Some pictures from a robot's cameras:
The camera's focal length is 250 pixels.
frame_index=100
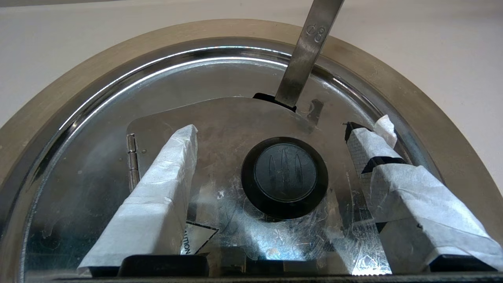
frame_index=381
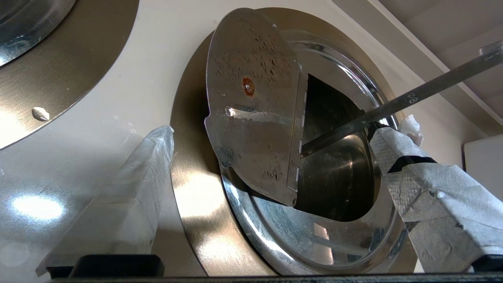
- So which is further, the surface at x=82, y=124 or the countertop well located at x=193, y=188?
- the countertop well located at x=193, y=188
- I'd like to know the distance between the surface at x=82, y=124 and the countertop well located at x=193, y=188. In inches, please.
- approx. 2.9in
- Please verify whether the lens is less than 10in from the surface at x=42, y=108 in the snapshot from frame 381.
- yes
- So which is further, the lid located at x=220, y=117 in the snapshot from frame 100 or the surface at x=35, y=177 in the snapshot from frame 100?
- the surface at x=35, y=177 in the snapshot from frame 100
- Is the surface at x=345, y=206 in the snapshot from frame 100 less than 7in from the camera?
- yes
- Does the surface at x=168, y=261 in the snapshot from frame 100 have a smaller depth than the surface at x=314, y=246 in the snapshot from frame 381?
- yes
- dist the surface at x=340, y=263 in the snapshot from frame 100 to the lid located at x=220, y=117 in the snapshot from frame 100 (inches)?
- approx. 2.8in
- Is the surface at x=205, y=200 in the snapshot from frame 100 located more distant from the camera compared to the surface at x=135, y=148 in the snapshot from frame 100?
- no
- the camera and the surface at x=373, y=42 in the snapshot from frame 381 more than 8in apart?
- yes
